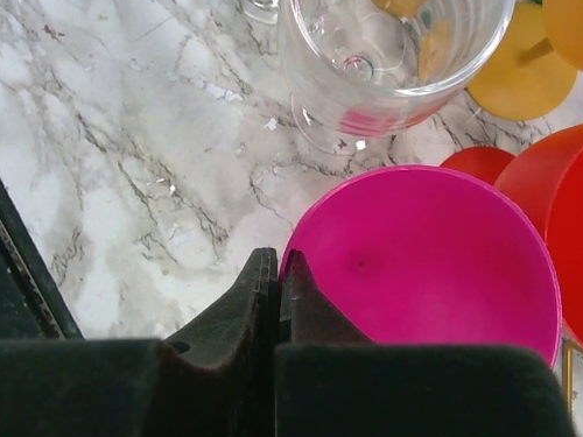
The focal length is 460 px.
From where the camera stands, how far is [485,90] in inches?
11.12

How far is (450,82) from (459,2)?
3.7 centimetres

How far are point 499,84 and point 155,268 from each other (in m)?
0.25

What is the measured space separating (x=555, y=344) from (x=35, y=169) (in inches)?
12.02

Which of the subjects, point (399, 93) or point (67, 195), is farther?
point (67, 195)

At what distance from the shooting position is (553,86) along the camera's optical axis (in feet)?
0.92

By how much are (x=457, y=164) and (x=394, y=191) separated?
175mm

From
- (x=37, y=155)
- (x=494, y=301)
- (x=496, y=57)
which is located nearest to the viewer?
(x=494, y=301)

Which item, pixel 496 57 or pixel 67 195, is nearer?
pixel 496 57

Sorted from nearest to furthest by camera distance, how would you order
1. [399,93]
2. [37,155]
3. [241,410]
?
1. [241,410]
2. [399,93]
3. [37,155]

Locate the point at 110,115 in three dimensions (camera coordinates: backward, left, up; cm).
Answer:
(-29.5, 11.8, 6.7)

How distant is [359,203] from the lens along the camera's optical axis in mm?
137

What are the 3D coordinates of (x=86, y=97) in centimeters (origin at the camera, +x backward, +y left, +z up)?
(-29.5, 13.3, 7.9)

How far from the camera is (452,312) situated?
0.16m

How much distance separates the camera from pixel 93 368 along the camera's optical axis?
0.108ft

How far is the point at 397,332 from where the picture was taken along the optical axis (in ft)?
0.54

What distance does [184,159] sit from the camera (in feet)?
0.97

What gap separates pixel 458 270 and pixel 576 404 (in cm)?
22.5

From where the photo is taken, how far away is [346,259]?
163mm

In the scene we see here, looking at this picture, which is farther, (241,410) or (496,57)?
(496,57)

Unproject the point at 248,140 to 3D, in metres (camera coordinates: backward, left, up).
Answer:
(-0.294, 0.027, 0.050)

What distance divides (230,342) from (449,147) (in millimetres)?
249

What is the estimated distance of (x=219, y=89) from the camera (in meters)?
0.29
